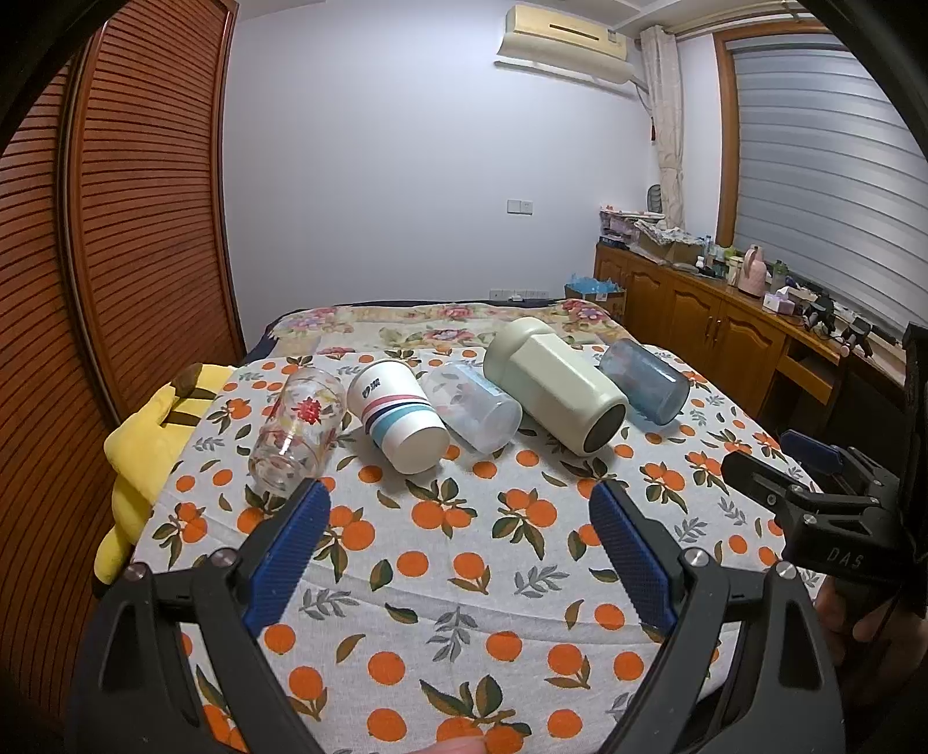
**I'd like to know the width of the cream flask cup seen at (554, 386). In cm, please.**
Approximately 7.6 cm.

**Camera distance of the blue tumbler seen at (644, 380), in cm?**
35.2 cm.

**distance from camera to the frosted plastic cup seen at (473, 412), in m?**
The camera is 0.299 m from the frosted plastic cup seen at (473, 412).

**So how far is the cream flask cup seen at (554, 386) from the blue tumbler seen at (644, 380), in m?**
approx 0.129 m

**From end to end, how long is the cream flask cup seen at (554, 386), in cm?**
Around 15.0 cm long.

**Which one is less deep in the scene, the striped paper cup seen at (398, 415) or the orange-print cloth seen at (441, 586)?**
That's the orange-print cloth.

